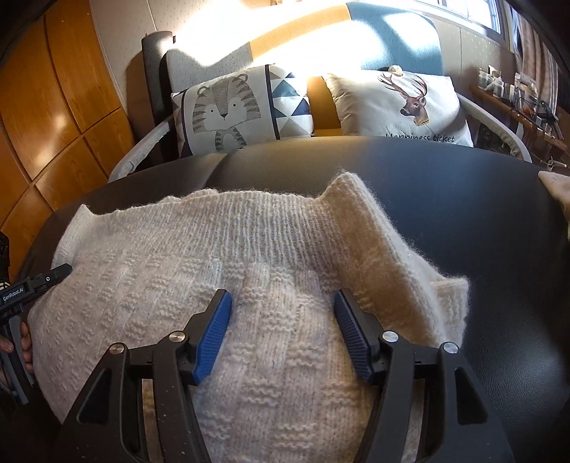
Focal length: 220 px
[INFO] the black table at <463, 199> distance from viewpoint: 179mm
[INFO] depth at the tiger cushion at <232, 110>: 620mm
[INFO] depth at the deer cushion at <399, 103>: 496mm
[INFO] depth to the spot at pixel <110, 279>: 151mm
[INFO] the spot at pixel <175, 128> depth (from camera): 745mm
